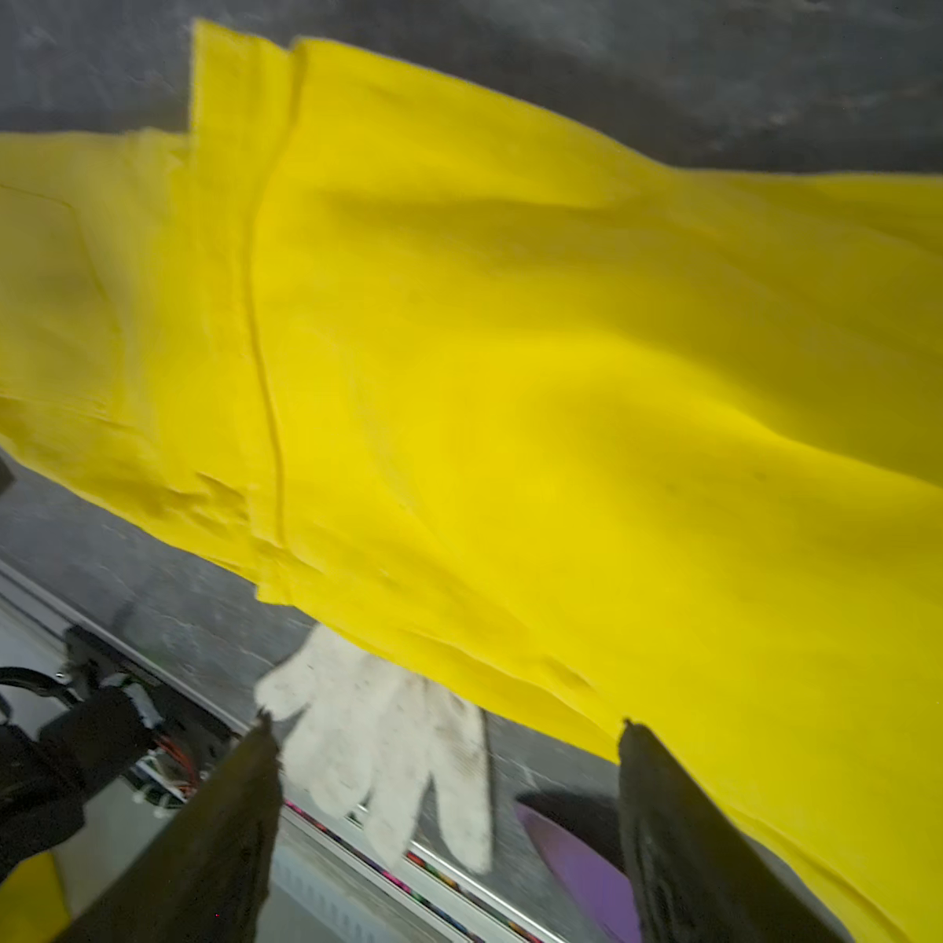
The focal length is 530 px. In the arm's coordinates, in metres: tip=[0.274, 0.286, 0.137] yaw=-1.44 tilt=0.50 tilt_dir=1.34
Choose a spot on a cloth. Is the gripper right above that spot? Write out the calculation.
Cloth: pixel (735, 460)
Where the gripper would land: (568, 557)
Gap right in the picture ~ 0.043 m
Gap up in the picture ~ 0.036 m
Picture right, in the arm's axes = (cos(yaw), sin(yaw)) = (cos(-1.44), sin(-1.44)) = (0.130, -0.991)
Picture up, in the arm's axes = (-sin(yaw), cos(yaw)) = (0.991, 0.130)
Move = gap right * picture right + gap up * picture up = 0.043 * (0.130, -0.991) + 0.036 * (0.991, 0.130) = (0.041, -0.038) m
Goal = tip + move = (0.274, 0.286) + (0.041, -0.038) = (0.315, 0.248) m
Distance to move = sqrt(0.041**2 + (-0.038)**2) = 0.056 m
Lined up (within 0.02 m)? 0.056 >= 0.02, so no
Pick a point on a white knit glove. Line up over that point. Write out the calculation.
White knit glove: pixel (384, 732)
Where the gripper would land: (568, 557)
Gap right in the picture ~ -0.094 m
Gap up in the picture ~ -0.129 m
Picture right, in the arm's axes = (cos(yaw), sin(yaw)) = (cos(-1.44), sin(-1.44)) = (0.130, -0.991)
Picture up, in the arm's axes = (-sin(yaw), cos(yaw)) = (0.991, 0.130)
Move = gap right * picture right + gap up * picture up = -0.094 * (0.130, -0.991) + (-0.129) * (0.991, 0.130) = (-0.140, 0.076) m
Goal = tip + move = (0.274, 0.286) + (-0.140, 0.076) = (0.134, 0.362) m
Distance to move = sqrt((-0.140)**2 + 0.076**2) = 0.159 m
Lined up before moving (within 0.02 m)? 0.159 >= 0.02, so no
